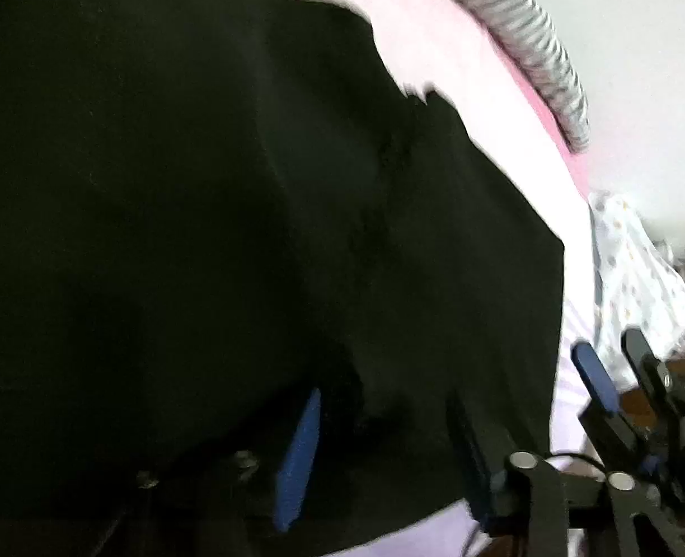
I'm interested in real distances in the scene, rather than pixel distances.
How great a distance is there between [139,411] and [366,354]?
0.084 m

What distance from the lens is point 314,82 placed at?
13.0 cm

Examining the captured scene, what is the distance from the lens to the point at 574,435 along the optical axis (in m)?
0.405

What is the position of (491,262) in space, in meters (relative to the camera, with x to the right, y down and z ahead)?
(0.088, -0.010, 0.193)

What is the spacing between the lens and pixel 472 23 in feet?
0.978

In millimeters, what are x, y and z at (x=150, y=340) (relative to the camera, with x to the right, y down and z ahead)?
(-54, 16, 85)

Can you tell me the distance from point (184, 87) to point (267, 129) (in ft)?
0.110

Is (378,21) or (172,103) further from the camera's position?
(378,21)

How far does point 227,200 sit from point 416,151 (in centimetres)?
10.1

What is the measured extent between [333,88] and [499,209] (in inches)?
5.52

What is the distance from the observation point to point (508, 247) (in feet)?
0.696

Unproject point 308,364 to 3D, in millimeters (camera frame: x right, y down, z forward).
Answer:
(-12, 29, 115)

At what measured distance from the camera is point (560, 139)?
0.476 m

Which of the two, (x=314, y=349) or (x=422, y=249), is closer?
(x=314, y=349)

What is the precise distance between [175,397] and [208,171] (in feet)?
0.218

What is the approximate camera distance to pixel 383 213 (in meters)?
0.145

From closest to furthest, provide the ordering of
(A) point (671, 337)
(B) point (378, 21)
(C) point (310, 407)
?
(C) point (310, 407) < (B) point (378, 21) < (A) point (671, 337)

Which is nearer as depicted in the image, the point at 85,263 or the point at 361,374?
the point at 85,263

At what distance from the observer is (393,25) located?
7.77 inches

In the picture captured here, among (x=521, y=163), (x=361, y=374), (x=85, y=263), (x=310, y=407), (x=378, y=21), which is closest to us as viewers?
(x=85, y=263)

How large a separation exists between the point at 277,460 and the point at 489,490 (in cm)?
5.1

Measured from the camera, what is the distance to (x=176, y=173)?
0.092 metres

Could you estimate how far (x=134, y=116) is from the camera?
8.2 cm
